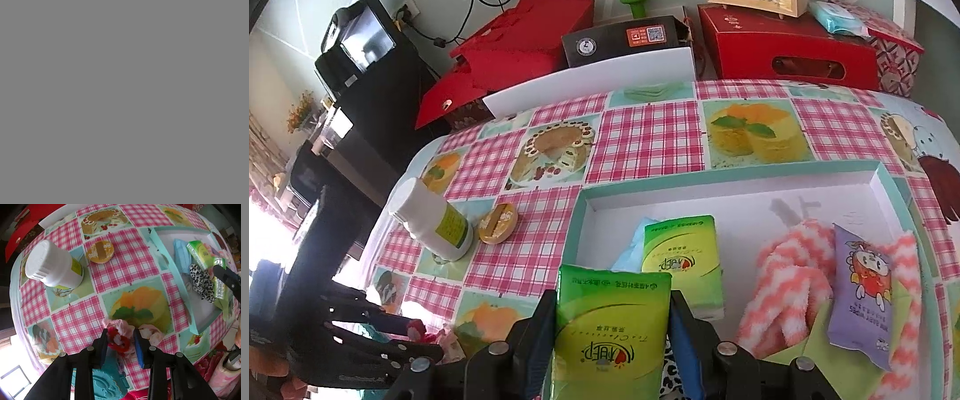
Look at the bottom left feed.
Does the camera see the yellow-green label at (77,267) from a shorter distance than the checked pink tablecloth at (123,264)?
Yes.
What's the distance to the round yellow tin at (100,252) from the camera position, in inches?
Approx. 5.4 inches.
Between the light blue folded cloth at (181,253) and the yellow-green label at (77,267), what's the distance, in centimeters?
Approx. 19.3 centimeters.
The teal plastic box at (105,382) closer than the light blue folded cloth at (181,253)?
Yes.
